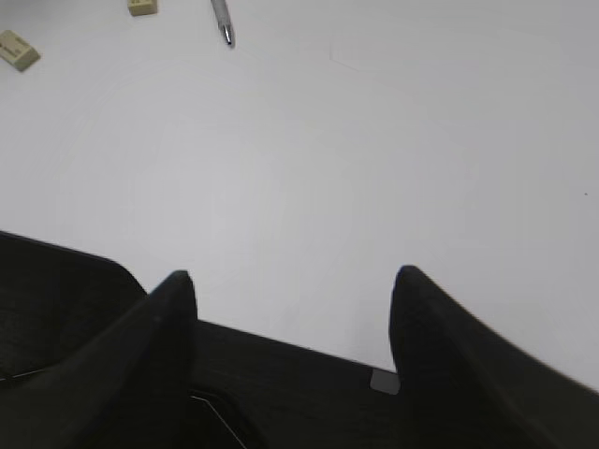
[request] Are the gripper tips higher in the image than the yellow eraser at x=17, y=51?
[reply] no
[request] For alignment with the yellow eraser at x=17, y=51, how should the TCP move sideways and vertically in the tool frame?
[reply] left by 21.8 centimetres and up by 3.3 centimetres
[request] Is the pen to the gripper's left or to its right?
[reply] left
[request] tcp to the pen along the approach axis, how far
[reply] 31.1 centimetres
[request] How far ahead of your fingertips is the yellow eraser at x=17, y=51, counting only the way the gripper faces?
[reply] 29.6 centimetres
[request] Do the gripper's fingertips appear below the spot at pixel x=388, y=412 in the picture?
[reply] no
